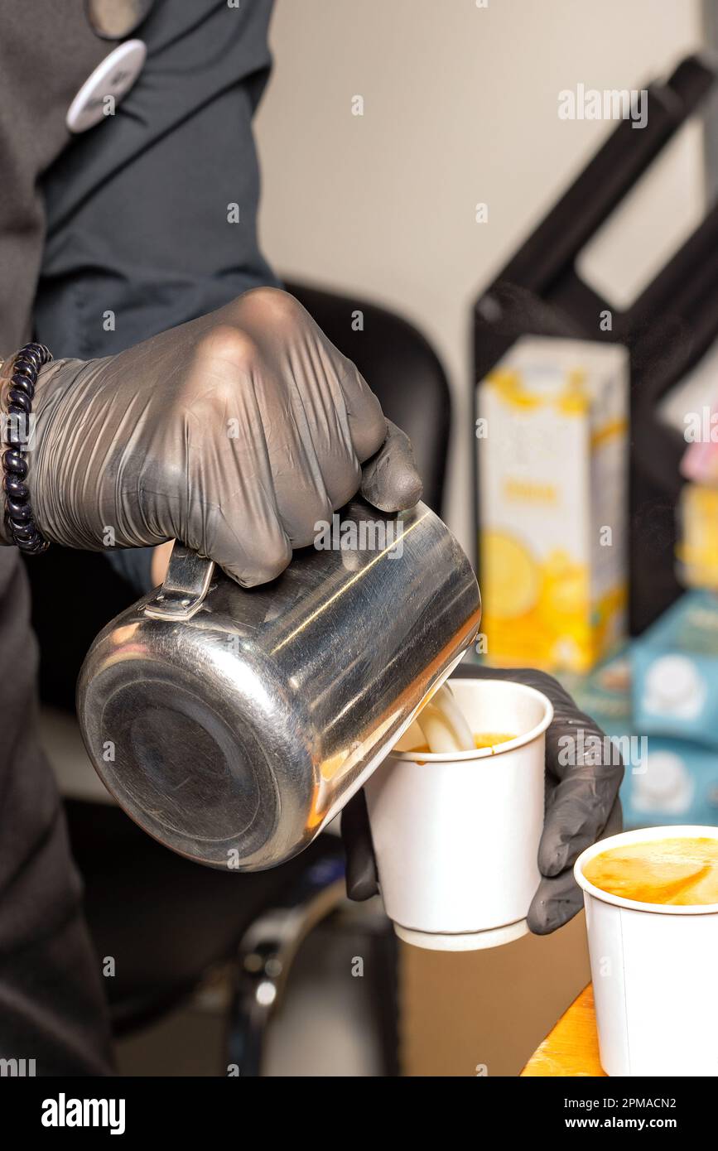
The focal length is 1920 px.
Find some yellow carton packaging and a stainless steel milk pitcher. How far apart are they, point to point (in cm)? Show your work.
Yellow carton packaging: at (552, 502), depth ~ 110.5 cm
Stainless steel milk pitcher: at (274, 682), depth ~ 51.8 cm
Offset across the image ~ 15.2 cm
Depth offset = 110.5 - 51.8 = 58.7 cm
Distance = sqrt(offset across the image**2 + depth offset**2) = sqrt(15.2**2 + 58.7**2) = 60.6 cm
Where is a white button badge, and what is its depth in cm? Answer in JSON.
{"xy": [106, 85], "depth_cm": 72.5}
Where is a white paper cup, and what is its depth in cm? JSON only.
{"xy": [464, 824], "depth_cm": 59.5}
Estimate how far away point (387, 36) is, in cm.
126.2
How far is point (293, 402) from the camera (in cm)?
53.1
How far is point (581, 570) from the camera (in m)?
1.11
